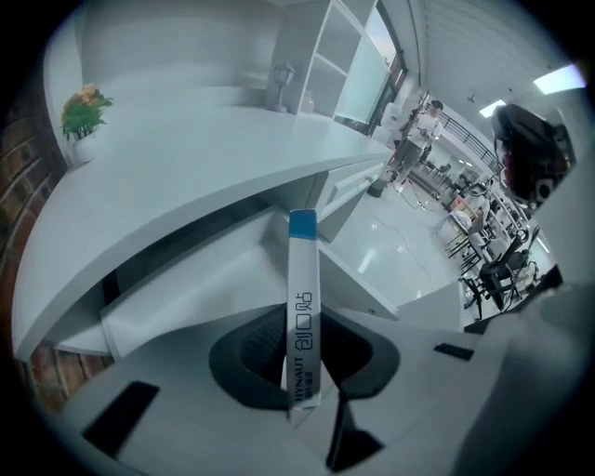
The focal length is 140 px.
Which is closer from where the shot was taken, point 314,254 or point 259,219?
point 314,254

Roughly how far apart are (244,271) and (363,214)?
154.8cm

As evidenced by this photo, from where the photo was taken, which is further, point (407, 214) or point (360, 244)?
point (407, 214)

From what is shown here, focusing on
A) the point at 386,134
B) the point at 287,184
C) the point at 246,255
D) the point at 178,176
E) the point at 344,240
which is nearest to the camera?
the point at 178,176

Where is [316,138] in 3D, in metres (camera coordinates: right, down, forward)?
(0.033, -0.188, 0.235)

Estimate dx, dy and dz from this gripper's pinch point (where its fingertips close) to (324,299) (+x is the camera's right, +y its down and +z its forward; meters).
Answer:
(0.042, 0.069, 0.145)

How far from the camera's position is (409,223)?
5.757 feet

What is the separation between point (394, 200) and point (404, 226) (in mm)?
620

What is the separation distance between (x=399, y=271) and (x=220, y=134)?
5.100ft

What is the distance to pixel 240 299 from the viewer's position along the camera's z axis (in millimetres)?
227

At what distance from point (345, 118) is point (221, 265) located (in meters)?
2.613

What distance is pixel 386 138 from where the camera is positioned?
1.833 m

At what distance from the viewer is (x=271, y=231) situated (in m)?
0.301

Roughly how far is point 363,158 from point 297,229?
0.271 metres

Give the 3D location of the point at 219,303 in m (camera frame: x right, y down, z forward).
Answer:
(-0.138, 0.117, 0.213)

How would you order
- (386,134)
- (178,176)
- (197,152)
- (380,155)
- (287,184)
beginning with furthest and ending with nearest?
1. (386,134)
2. (380,155)
3. (287,184)
4. (197,152)
5. (178,176)

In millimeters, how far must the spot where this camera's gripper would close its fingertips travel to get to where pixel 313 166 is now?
143

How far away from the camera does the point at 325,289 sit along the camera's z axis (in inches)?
10.54

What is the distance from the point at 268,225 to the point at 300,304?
0.213 m

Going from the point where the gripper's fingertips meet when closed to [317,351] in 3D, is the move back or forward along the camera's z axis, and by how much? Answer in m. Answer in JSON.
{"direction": "back", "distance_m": 0.033}

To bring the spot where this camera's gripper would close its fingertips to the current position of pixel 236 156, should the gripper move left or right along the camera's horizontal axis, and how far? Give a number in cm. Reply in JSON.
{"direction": "left", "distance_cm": 7.0}

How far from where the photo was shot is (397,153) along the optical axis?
178.4 cm

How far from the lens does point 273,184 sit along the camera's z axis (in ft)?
0.408

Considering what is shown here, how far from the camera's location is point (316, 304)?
88 millimetres

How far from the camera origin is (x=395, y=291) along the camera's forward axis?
40.49 inches

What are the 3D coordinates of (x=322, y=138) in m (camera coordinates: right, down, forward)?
(0.045, -0.191, 0.240)

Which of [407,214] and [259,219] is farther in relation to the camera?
[407,214]
